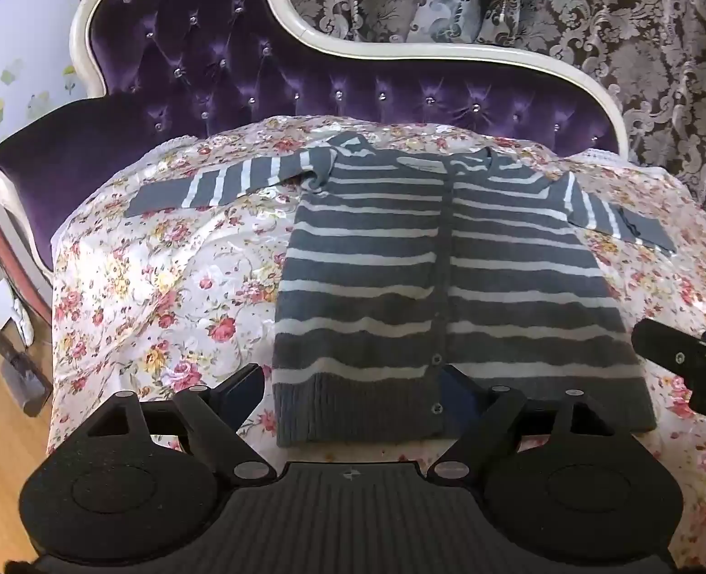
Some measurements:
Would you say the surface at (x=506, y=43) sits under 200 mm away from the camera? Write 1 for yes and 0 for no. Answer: 0
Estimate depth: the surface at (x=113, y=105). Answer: 467 mm
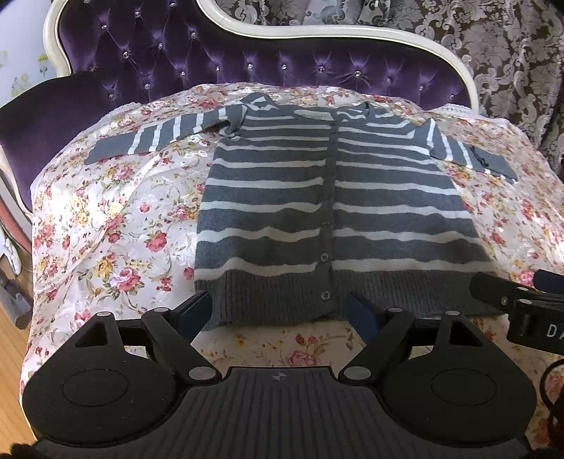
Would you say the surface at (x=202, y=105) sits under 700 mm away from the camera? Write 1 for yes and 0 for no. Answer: 1
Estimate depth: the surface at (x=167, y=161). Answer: 311 mm
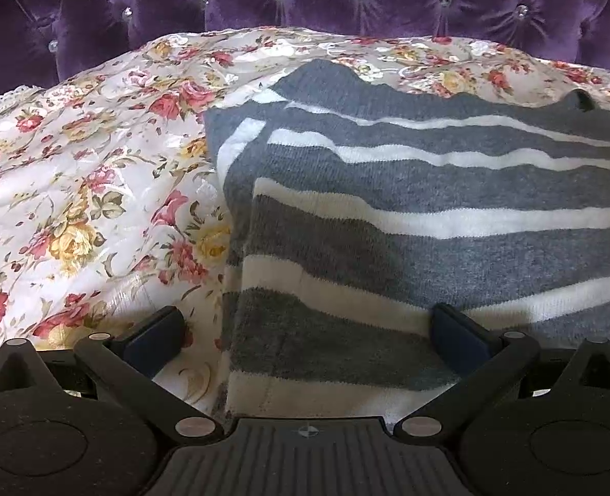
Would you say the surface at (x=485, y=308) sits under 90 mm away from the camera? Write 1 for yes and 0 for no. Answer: 0
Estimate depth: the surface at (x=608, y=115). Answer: 224 mm
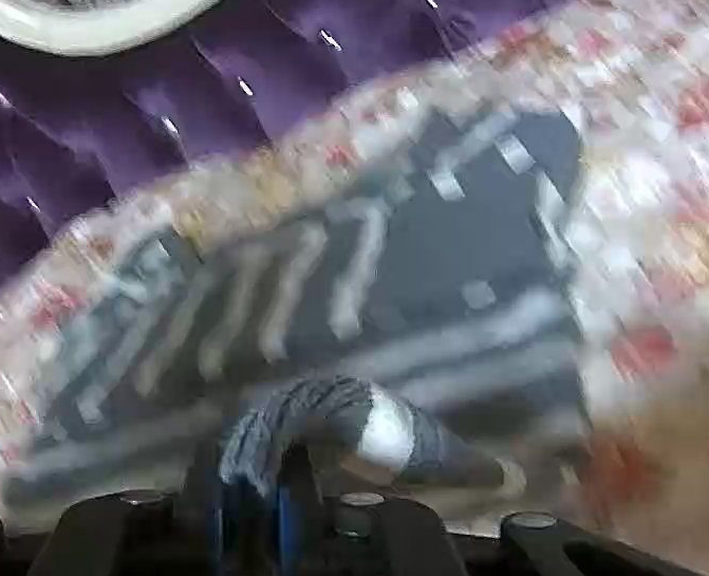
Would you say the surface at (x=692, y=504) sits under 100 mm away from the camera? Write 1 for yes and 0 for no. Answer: 0
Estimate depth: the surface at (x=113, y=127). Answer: 729 mm
